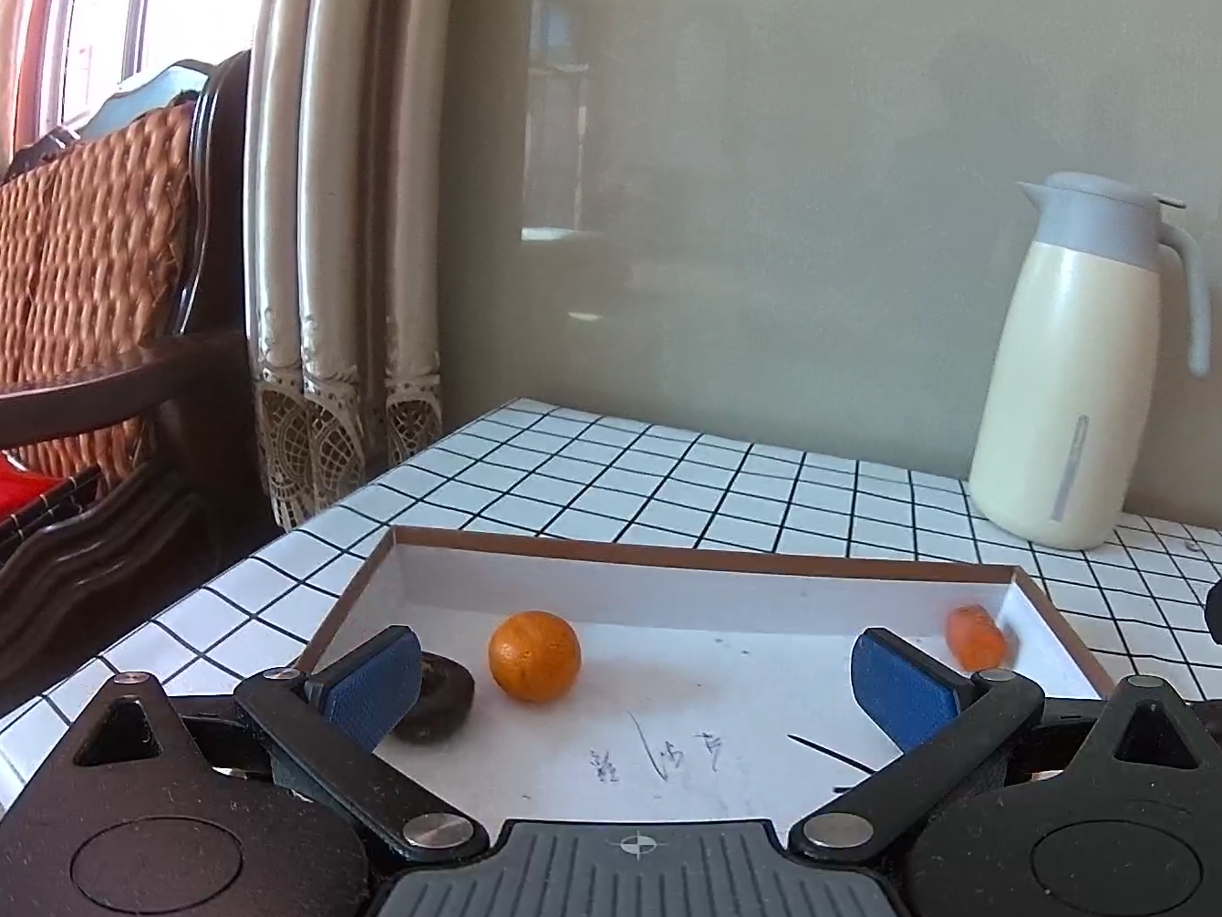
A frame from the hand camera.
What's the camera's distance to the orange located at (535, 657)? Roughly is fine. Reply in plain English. From the lens, the orange located at (535, 657) is about 27cm away.
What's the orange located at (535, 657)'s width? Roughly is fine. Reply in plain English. Side to side, the width of the orange located at (535, 657) is about 4cm.
